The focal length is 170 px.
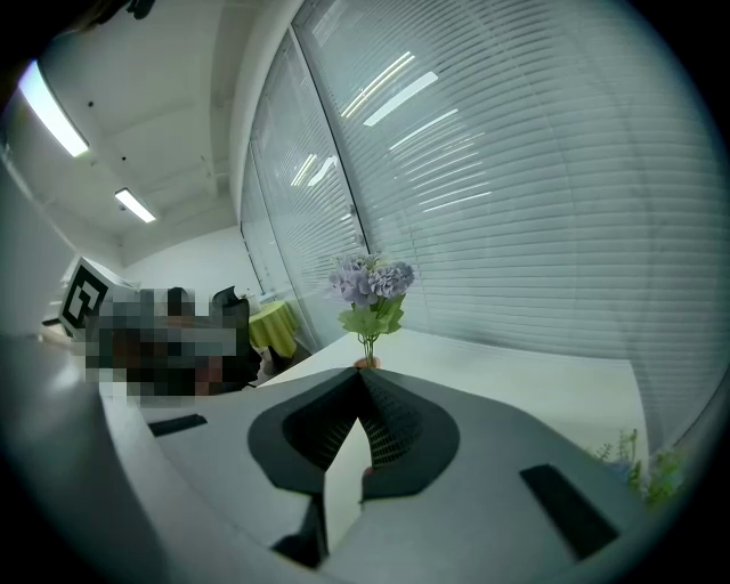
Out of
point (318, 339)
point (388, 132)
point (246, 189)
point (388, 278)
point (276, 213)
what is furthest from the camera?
point (246, 189)

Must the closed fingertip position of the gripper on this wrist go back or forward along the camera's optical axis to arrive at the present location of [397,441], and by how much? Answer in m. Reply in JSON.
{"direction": "back", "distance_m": 0.039}

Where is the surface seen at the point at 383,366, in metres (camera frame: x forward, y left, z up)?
(0.436, -0.053, -0.211)

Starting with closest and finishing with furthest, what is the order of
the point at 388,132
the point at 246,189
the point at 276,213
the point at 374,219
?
the point at 388,132 → the point at 374,219 → the point at 276,213 → the point at 246,189

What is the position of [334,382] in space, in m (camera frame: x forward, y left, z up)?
(0.085, 0.016, -0.051)

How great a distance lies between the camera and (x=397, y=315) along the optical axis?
0.794 ft

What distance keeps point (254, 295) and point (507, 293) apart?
7.406ft

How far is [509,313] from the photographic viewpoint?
12.42 inches

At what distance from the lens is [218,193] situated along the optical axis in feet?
9.317

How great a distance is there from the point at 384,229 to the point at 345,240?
0.212 meters

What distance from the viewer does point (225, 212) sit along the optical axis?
297.9cm

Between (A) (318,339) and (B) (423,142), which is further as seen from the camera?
(A) (318,339)

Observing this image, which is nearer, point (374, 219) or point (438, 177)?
point (438, 177)

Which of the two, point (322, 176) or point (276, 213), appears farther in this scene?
point (276, 213)

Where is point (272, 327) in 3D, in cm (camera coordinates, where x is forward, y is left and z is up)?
(173.6, 100.7, -44.0)

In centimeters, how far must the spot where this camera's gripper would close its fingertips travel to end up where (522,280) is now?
37.5

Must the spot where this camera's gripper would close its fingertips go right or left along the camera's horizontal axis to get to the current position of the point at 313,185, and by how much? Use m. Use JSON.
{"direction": "left", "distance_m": 0.221}

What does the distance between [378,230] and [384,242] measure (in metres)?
0.044

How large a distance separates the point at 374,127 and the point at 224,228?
4099 mm

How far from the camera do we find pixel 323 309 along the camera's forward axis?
1117 millimetres

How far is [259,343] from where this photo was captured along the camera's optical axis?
5.490 ft

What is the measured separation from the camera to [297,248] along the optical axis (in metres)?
1.084

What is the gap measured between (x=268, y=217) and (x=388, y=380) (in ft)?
5.577

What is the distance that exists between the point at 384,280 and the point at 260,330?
1901 millimetres

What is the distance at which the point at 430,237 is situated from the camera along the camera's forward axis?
40.7 centimetres

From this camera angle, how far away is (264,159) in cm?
105.0

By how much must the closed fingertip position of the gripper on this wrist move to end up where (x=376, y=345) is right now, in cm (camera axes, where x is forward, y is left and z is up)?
(43.2, -4.9, -13.2)
